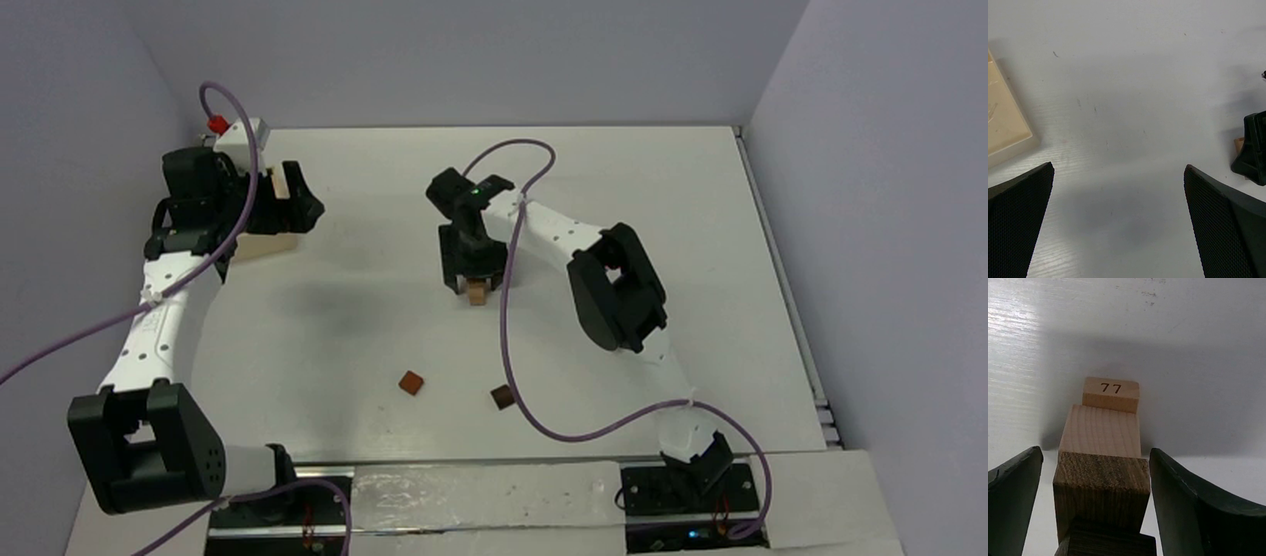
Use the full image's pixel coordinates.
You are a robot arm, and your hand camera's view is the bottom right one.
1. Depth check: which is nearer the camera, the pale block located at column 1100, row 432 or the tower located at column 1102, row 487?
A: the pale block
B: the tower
B
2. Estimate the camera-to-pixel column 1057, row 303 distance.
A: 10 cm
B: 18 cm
A
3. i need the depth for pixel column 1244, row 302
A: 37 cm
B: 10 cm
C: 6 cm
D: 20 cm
B
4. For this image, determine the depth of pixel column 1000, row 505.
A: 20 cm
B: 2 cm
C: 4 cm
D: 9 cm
D
